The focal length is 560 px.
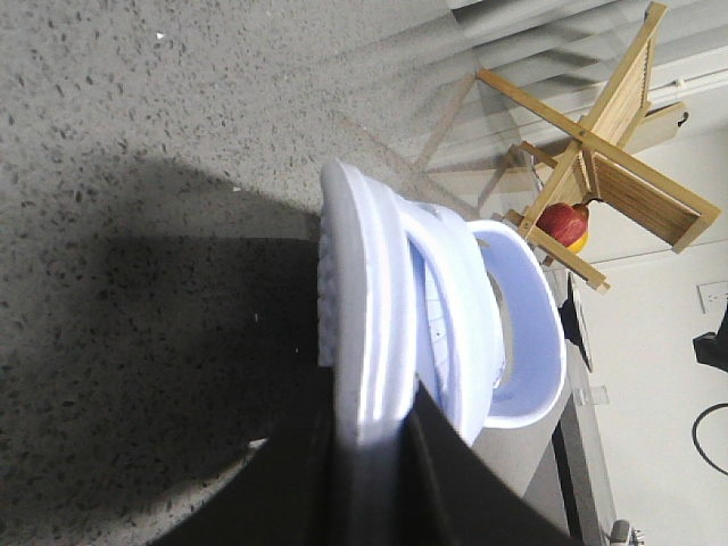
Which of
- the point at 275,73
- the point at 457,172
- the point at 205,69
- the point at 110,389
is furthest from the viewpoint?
the point at 457,172

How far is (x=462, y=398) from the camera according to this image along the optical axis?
5.70 inches

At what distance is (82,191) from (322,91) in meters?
0.194

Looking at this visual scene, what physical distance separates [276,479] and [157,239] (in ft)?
0.419

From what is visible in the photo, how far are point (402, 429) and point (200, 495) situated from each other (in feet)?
0.383

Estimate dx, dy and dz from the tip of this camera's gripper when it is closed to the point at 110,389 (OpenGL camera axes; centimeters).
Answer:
(-7.0, -0.6, -4.1)

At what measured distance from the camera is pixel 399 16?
52.7cm

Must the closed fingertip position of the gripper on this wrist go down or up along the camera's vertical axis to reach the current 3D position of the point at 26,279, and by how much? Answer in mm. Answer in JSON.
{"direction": "up", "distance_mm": 26}

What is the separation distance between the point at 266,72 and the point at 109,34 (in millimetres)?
99

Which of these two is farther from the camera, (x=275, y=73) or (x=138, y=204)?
(x=275, y=73)

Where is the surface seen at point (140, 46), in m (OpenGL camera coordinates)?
(-0.077, 0.070, -0.194)

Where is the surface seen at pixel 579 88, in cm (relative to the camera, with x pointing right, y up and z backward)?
(44.5, 33.6, -117.0)

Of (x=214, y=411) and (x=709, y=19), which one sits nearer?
(x=214, y=411)

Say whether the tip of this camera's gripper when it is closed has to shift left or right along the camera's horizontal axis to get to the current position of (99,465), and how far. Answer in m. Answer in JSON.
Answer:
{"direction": "left", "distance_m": 0.070}

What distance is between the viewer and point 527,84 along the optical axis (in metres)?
1.121

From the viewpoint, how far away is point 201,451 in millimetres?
185

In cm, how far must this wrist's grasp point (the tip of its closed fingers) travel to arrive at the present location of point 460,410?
3.8

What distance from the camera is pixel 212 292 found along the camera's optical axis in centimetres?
20.4

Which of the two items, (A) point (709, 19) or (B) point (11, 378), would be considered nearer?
(B) point (11, 378)

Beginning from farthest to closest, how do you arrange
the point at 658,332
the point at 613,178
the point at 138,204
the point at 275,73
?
the point at 658,332
the point at 613,178
the point at 275,73
the point at 138,204

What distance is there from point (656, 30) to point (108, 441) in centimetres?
93.4

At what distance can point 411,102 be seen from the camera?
1.673ft

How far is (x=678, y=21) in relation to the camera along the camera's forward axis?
0.958m

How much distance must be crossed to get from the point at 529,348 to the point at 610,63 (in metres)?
1.032

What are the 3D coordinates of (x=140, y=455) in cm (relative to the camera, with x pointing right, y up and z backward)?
(-6.4, -5.9, -16.2)

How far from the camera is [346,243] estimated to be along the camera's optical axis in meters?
0.108

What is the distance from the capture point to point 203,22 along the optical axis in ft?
0.758
